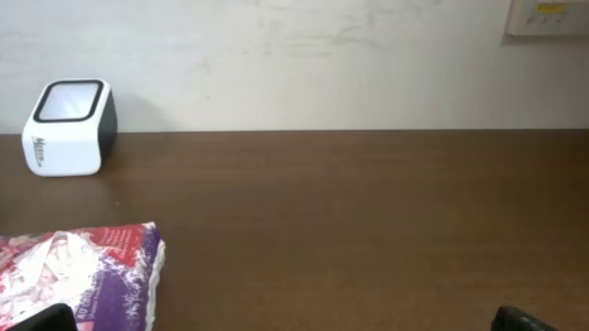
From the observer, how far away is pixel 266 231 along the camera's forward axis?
0.408 meters

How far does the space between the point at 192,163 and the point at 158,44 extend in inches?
7.03

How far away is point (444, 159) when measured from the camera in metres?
0.561

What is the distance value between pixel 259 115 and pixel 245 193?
0.622 feet

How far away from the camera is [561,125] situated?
0.662m

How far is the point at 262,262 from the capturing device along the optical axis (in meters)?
0.367

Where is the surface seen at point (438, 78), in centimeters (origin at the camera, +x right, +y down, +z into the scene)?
(21.1, -12.7, 61.5)

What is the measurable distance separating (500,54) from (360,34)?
0.207m

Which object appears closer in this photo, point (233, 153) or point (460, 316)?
point (460, 316)

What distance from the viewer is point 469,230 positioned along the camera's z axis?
1.369 feet

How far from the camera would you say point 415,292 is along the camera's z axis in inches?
13.34

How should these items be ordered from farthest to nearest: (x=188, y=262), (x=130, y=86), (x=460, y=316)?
(x=130, y=86) → (x=188, y=262) → (x=460, y=316)

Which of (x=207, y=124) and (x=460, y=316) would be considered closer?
(x=460, y=316)

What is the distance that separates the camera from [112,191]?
468 mm

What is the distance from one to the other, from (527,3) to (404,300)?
0.459 meters

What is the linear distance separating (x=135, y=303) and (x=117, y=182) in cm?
27.2

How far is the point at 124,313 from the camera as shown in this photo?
0.240 m

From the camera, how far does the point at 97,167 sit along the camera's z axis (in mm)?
498

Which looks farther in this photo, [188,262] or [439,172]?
[439,172]

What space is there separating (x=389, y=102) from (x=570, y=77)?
271mm

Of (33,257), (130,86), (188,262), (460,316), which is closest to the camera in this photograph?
(33,257)

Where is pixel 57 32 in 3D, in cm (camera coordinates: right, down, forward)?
(-32.7, -18.3, 55.2)

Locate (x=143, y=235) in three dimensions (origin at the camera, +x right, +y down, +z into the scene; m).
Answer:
(-0.114, 0.052, 0.300)
